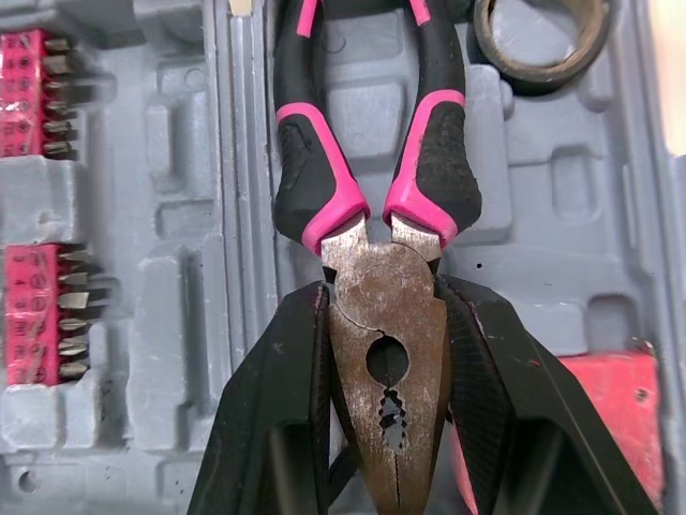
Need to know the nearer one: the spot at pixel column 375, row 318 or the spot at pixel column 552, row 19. It looks like the spot at pixel column 375, row 318 is nearer.
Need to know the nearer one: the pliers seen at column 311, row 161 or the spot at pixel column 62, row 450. It looks like the pliers seen at column 311, row 161 is nearer.
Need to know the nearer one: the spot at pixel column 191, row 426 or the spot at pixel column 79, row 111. It looks like the spot at pixel column 191, row 426 is nearer.
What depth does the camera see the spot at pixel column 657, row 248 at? Its depth is about 0.116 m.
